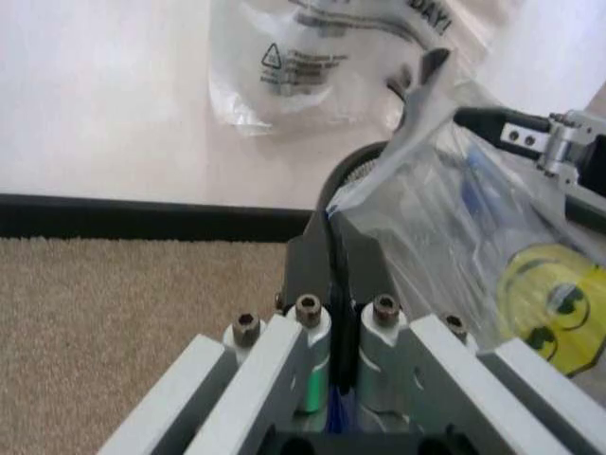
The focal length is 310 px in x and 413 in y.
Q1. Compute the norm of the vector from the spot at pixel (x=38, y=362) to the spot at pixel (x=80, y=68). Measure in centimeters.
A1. 22.8 centimeters

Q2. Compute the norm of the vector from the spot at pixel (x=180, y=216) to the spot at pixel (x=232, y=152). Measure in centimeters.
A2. 10.3 centimeters

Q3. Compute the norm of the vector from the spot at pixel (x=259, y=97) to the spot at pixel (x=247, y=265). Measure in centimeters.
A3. 21.6 centimeters

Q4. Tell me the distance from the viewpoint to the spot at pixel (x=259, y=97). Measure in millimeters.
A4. 296 millimeters

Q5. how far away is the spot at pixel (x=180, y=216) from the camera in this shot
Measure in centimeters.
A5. 42.1 centimeters

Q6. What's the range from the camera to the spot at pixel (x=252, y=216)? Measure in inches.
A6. 18.0 inches

